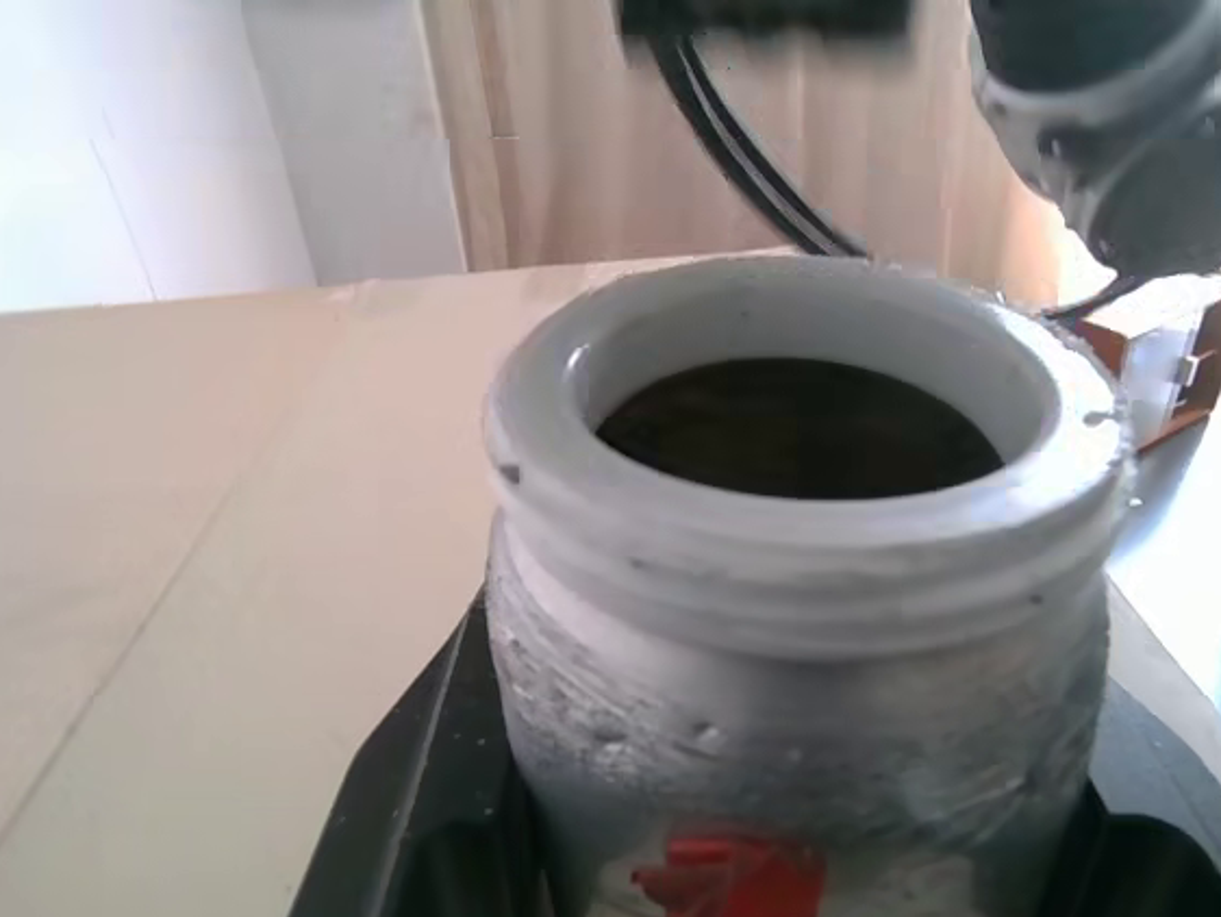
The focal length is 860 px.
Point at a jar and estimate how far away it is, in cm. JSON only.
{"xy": [848, 729], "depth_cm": 5.3}
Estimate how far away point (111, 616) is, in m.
0.358
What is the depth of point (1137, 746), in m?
0.066
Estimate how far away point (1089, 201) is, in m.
0.242
